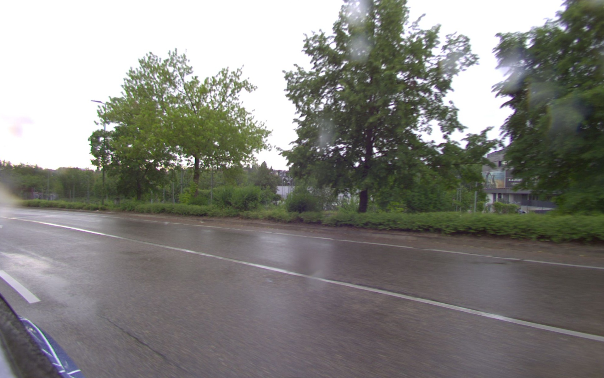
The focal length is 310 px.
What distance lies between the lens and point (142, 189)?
76.0 ft

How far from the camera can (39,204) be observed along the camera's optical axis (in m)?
26.8

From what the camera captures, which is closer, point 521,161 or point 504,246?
point 504,246

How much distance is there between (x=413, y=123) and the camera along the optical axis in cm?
1032

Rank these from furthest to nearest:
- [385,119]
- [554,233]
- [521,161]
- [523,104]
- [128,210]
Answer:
[128,210] > [521,161] > [523,104] > [385,119] > [554,233]

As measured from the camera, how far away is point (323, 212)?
11225 mm

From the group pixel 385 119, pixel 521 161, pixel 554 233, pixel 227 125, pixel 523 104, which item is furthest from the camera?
pixel 227 125

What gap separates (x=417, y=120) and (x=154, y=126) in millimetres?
12735

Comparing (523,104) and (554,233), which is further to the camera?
(523,104)

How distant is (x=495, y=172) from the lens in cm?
1103

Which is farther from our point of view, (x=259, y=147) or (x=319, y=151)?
(x=259, y=147)

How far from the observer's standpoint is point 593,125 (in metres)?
7.87

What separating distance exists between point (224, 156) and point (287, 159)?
8.49 metres

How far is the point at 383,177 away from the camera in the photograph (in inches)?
414

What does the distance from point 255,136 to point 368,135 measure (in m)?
9.58

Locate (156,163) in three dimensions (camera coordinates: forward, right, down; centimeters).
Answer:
(2232, -999, -168)

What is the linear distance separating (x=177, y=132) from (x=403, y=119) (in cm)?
1110

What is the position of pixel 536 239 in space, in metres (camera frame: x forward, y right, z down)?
(7.15, 5.46, 1.15)

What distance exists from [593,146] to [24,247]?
14775mm

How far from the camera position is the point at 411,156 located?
9.96 meters

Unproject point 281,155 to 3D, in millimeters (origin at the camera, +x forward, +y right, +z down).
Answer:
(12769, -643, -1287)

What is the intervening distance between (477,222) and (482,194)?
394 centimetres

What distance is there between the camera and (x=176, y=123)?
15052mm
